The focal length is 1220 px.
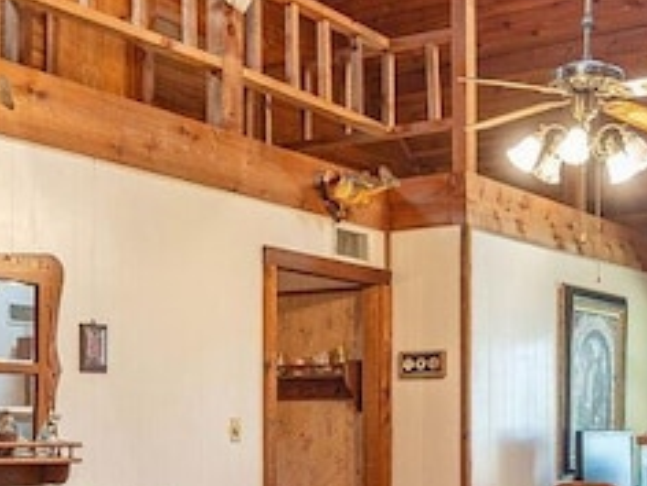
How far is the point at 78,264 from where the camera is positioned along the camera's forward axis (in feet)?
17.0

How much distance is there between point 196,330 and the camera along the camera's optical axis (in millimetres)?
5684

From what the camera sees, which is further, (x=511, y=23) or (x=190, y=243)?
(x=511, y=23)

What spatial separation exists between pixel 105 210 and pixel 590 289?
3.90 meters

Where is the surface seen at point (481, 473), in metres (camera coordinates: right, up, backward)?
(0.88, -1.28, -6.66)

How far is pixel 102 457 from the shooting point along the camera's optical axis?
520cm

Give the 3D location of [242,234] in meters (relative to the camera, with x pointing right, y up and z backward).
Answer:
(-0.39, 0.03, -5.98)

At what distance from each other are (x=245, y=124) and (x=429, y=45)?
4.10 ft

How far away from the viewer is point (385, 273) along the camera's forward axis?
22.7 feet

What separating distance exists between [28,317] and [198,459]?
1.14 m

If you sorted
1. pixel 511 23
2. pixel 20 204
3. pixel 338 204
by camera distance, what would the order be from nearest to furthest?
pixel 20 204
pixel 338 204
pixel 511 23

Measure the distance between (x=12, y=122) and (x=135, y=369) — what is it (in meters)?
1.17

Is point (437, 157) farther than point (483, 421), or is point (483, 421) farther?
point (437, 157)

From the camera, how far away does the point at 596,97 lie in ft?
14.0

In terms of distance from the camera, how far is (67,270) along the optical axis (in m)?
5.13

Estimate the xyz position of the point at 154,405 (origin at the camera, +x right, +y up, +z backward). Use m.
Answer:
(-0.75, -0.72, -5.45)

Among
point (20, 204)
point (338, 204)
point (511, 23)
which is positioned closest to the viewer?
point (20, 204)

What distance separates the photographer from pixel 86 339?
17.0 feet

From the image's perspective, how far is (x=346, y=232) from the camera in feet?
22.0

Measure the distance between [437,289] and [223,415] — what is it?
63.5 inches

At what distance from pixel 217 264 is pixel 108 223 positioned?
68 centimetres

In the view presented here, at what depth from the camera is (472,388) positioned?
6.65 meters

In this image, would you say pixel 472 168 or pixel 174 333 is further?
pixel 472 168
